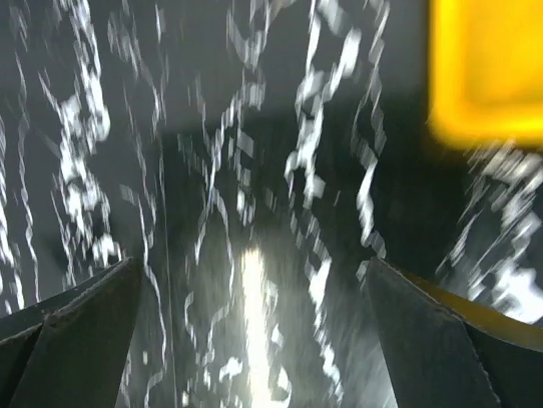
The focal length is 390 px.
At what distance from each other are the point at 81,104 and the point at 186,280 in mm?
183

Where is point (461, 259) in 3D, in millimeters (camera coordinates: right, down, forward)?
(121, 35, 253)

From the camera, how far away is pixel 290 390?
29.0cm

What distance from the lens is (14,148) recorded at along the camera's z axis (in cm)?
37.2

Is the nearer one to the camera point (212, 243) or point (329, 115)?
point (329, 115)

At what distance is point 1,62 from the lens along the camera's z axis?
0.374m

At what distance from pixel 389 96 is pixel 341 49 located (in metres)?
0.047

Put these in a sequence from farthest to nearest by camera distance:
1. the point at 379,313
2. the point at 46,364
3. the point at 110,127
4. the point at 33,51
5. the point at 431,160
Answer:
the point at 33,51 → the point at 110,127 → the point at 431,160 → the point at 379,313 → the point at 46,364

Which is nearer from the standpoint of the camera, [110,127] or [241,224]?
[241,224]

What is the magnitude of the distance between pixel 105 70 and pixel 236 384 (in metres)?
0.284

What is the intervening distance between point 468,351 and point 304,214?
0.206 m

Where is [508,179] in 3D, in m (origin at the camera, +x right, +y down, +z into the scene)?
(0.145, -0.015, 0.244)

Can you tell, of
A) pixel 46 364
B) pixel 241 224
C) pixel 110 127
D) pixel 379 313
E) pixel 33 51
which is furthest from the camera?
pixel 33 51

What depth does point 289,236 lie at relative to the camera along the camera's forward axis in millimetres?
288

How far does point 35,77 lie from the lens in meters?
0.361

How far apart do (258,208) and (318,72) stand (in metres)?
0.105

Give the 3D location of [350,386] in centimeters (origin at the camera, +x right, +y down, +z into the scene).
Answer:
(5.6, 13.0, 27.6)

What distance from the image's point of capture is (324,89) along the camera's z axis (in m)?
0.278

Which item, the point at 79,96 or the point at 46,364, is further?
the point at 79,96

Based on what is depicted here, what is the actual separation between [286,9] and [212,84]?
0.248 ft

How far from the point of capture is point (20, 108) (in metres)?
0.368

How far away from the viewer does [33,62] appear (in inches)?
14.25

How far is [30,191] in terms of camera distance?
366 millimetres
